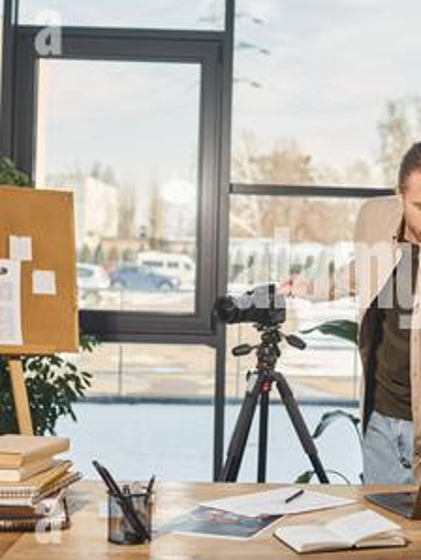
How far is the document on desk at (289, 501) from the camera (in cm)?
211.7
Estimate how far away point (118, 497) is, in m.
1.821
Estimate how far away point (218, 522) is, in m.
1.955
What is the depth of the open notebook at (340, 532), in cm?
184.8
